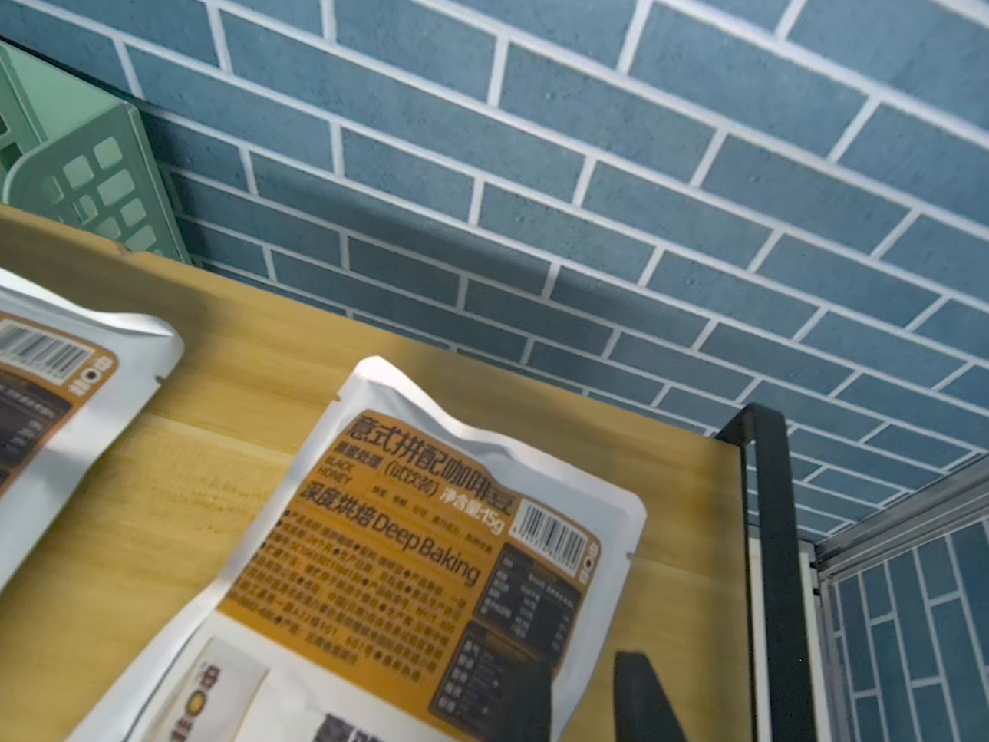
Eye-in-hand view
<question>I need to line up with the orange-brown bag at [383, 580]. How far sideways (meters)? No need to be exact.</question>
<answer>Roughly 0.04 m to the left for the orange-brown bag at [383, 580].</answer>
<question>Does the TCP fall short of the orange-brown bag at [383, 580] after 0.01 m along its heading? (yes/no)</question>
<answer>yes</answer>
